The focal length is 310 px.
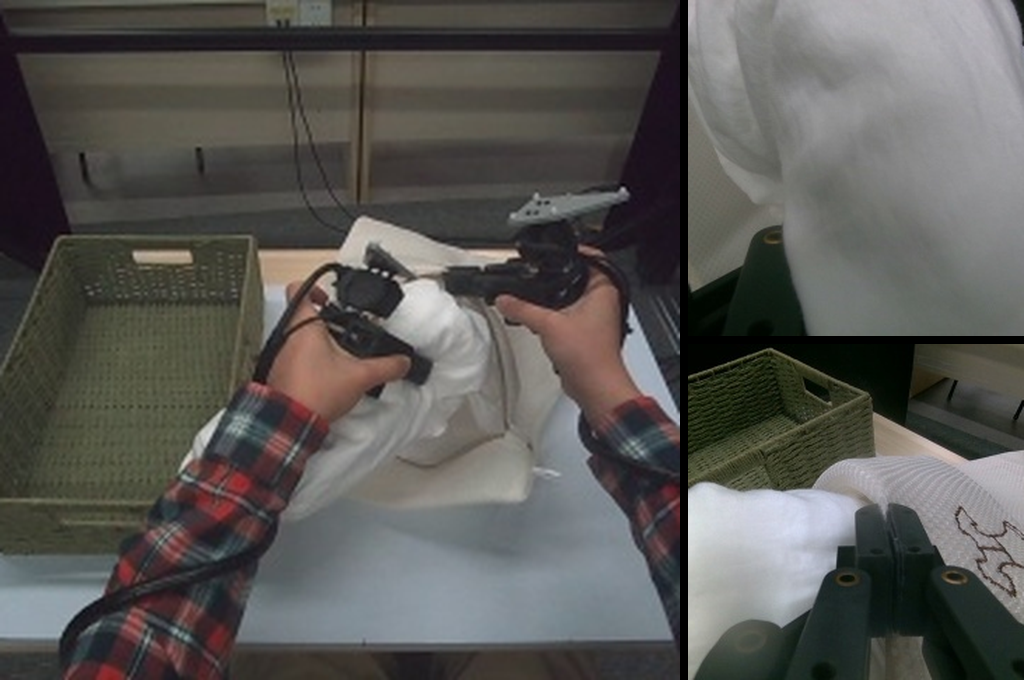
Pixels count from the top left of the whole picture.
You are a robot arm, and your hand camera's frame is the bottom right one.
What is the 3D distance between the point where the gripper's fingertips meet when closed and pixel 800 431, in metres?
0.243

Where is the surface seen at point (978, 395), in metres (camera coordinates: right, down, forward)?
(0.756, -0.721, 1.865)

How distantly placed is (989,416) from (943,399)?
0.317m

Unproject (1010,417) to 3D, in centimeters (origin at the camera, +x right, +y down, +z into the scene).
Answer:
(85.4, -52.2, 166.8)

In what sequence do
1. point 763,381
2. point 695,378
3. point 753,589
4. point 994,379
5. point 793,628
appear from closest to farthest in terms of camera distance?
1. point 793,628
2. point 753,589
3. point 695,378
4. point 763,381
5. point 994,379

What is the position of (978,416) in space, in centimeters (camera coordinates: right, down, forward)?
(69.4, -54.4, 171.5)

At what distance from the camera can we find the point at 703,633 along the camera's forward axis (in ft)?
0.339

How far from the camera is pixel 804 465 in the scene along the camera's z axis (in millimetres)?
355

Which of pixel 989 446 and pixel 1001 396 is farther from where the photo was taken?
pixel 1001 396

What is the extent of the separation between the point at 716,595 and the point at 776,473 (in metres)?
0.241

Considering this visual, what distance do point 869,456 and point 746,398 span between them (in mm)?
268

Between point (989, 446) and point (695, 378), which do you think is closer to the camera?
point (695, 378)

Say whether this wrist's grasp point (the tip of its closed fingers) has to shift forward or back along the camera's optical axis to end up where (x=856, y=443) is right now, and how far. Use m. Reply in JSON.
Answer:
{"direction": "forward", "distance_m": 0.280}

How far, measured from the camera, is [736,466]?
0.298 m

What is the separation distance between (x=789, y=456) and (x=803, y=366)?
19.9 centimetres

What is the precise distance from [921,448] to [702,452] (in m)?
0.374

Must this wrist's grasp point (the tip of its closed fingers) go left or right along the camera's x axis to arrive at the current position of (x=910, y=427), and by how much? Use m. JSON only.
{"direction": "right", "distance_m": 0.298}

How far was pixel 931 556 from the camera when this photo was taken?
3.09 inches

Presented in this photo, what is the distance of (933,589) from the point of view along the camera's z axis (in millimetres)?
69

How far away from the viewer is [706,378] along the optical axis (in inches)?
18.73

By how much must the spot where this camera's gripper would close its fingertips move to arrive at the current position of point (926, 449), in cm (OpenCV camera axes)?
(10.8, -11.0, 39.2)

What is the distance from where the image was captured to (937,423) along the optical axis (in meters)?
1.722

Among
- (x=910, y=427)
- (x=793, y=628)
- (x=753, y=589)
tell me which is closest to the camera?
(x=793, y=628)

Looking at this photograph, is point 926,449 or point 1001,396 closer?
point 926,449

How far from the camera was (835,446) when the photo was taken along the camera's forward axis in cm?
37.2

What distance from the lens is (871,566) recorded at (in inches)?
3.09

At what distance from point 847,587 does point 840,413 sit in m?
0.311
